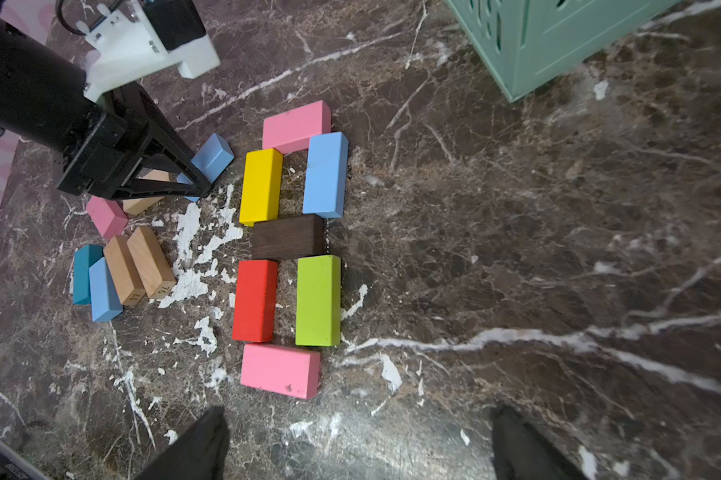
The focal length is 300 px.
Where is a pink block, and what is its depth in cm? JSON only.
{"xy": [290, 127], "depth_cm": 25.4}
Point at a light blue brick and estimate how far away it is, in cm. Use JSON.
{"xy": [329, 146], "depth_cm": 23.4}
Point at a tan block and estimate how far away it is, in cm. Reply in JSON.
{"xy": [149, 259], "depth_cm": 30.0}
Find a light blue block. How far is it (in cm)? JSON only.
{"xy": [102, 289], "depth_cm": 32.4}
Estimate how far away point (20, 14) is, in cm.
52.2
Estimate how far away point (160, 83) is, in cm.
37.2
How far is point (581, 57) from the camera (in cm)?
18.4
